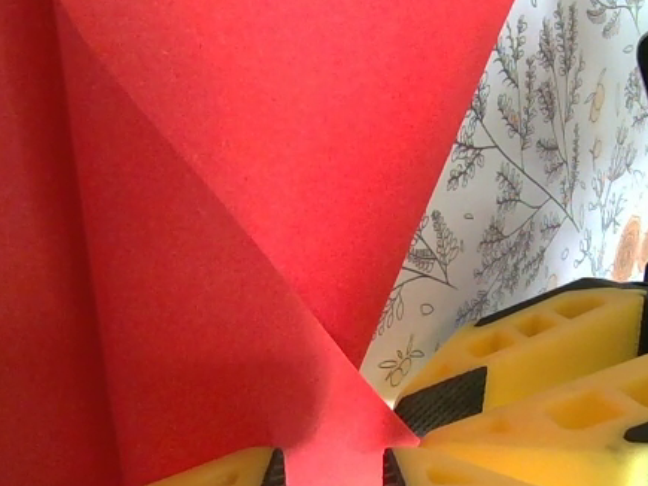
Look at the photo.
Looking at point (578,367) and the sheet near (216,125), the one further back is point (578,367).
